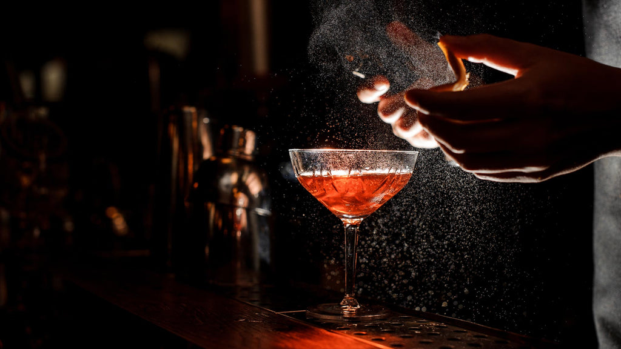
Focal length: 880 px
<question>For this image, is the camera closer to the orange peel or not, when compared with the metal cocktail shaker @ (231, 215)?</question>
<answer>yes</answer>
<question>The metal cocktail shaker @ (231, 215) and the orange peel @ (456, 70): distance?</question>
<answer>12.6 in</answer>
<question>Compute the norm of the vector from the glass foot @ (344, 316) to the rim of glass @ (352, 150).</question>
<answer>5.2 in</answer>
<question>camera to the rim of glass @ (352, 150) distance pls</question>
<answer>27.1 in</answer>
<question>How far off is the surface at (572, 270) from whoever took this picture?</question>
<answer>28.3 in</answer>
